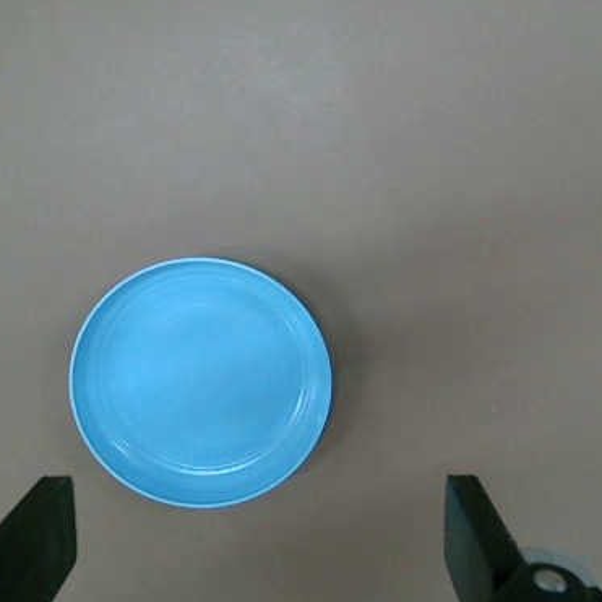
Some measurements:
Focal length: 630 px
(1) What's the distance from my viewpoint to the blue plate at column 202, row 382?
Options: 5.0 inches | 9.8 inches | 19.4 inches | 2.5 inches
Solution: 19.4 inches
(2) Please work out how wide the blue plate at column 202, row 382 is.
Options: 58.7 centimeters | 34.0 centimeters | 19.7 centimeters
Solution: 19.7 centimeters
